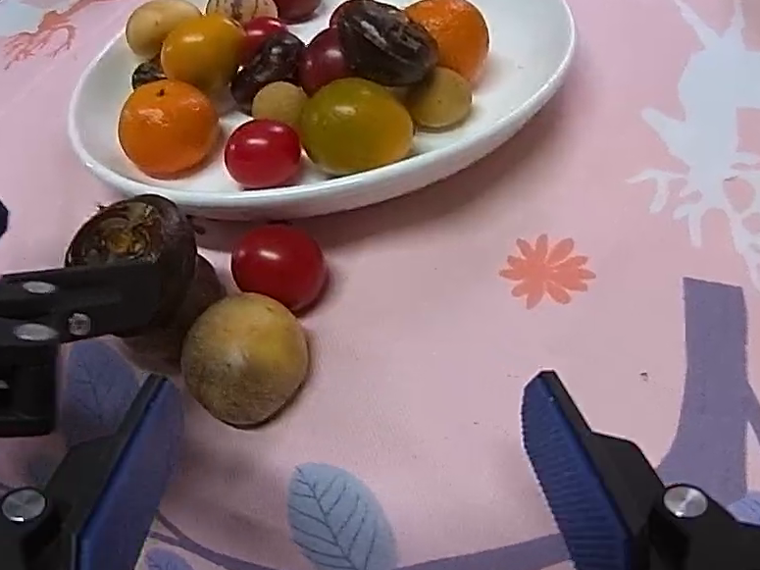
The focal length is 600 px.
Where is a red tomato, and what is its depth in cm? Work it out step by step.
Position in the image: (278, 263)
Opposite edges: (236, 246), (324, 281)
Span in the image = √((324 − 236)² + (281 − 246)²) = 95 px
Real span ≈ 3.3 cm
Distance from the camera = focal length × real span / span in the image = 600 × 3.3 / 95 = 20.8 cm
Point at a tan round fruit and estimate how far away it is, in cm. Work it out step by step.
Position in the image: (246, 351)
Opposite edges: (200, 403), (289, 313)
Span in the image = √((289 − 200)² + (403 − 313)²) = 127 px
Real span ≈ 3.9 cm
Distance from the camera = focal length × real span / span in the image = 600 × 3.9 / 127 = 18.4 cm
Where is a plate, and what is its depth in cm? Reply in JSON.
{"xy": [524, 11], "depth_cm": 29.8}
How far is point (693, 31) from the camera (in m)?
0.292
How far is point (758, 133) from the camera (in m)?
0.229
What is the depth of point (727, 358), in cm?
16.6
